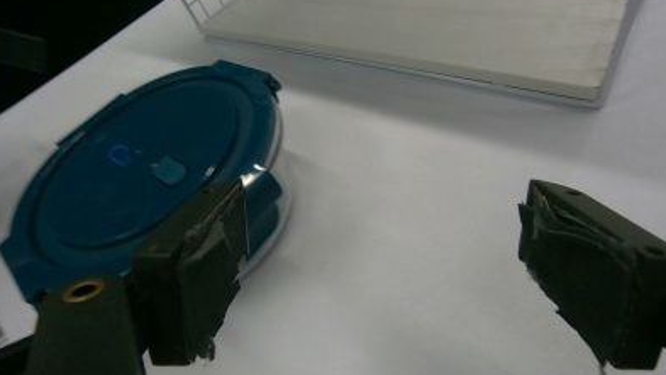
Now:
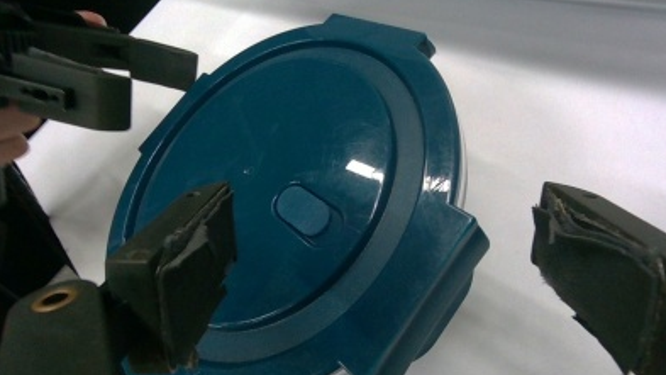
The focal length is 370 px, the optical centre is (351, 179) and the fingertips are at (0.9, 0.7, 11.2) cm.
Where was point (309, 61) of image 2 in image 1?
[197, 88]
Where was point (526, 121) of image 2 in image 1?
[352, 142]
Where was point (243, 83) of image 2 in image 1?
[149, 101]
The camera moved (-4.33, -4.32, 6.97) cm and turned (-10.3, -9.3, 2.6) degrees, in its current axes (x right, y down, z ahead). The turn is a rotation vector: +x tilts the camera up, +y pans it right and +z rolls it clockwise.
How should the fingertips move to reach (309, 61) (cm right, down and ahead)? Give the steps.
In image 1: (197, 88)
Lens distortion: small
Without the rotation = (197, 88) rotated by (10.3, 9.3, -2.6) degrees = (251, 27)
Parallax in x = 251 - 309 = -58 px
Pixels from centre = 251 - 351 = -100 px
Depth = (focal length · move right - pixels from centre · move ahead) / parallax = (370 · (-4.33) - (-100) · 6.97) / (-58) = (-1602.1 - (-697)) / (-58) = -905.1 / (-58) = 15.6 cm
Right of the camera = (x - centre x) · depth / focal length = (309 - 351) · 15.6 / 370 = -1.8 cm
Down from the camera = (y - centre y) · depth / focal length = (61 - 179) · 15.6 / 370 = -5.0 cm
Offset = (right, down, depth) - fingertips = (-1.8, -5.0, 15.6) - (0.9, 0.7, 11.2) = (-2.7, -5.7, 4.4) cm
Is that point where the fingertips would close? no
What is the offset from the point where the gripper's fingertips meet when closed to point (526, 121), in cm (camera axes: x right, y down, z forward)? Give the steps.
In image 1: (352, 142)
Lens distortion: small
Without the rotation = (352, 142) rotated by (10.3, 9.3, -2.6) degrees = (411, 70)
Parallax in x = 411 - 526 = -115 px
Pixels from centre = 411 - 351 = 60 px
Depth = (focal length · move right - pixels from centre · move ahead) / parallax = (370 · (-4.33) - 60 · 6.97) / (-115) = (-1602.1 - 418.2) / (-115) = -2020.3 / (-115) = 17.6 cm
Right of the camera = (x - centre x) · depth / focal length = (526 - 351) · 17.6 / 370 = 8.3 cm
Down from the camera = (y - centre y) · depth / focal length = (121 - 179) · 17.6 / 370 = -2.8 cm
Offset = (right, down, depth) - fingertips = (8.3, -2.8, 17.6) - (0.9, 0.7, 11.2) = (7.4, -3.5, 6.4) cm
Is that point where the fingertips would close? no
